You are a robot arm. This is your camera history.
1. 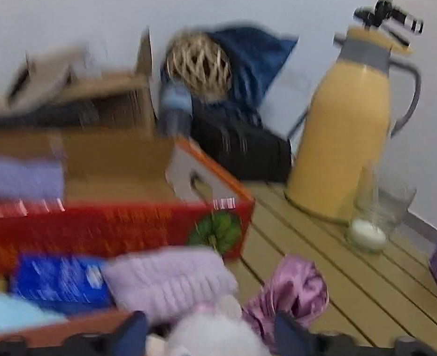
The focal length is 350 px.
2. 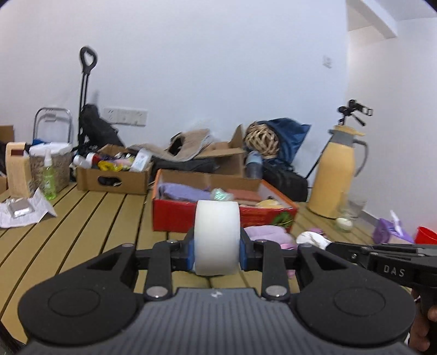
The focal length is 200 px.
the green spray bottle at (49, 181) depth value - 39 cm
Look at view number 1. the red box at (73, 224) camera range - 26 cm
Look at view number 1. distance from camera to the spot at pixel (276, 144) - 84 cm
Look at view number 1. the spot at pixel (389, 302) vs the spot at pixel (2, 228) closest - the spot at pixel (2, 228)
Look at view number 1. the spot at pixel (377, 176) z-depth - 42 cm
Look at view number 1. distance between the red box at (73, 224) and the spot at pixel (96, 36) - 82 cm
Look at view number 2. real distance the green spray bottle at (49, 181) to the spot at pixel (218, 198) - 45 cm
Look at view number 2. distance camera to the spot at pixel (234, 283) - 29 cm
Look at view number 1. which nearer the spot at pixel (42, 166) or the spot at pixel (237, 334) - the spot at pixel (237, 334)
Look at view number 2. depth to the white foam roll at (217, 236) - 13 cm
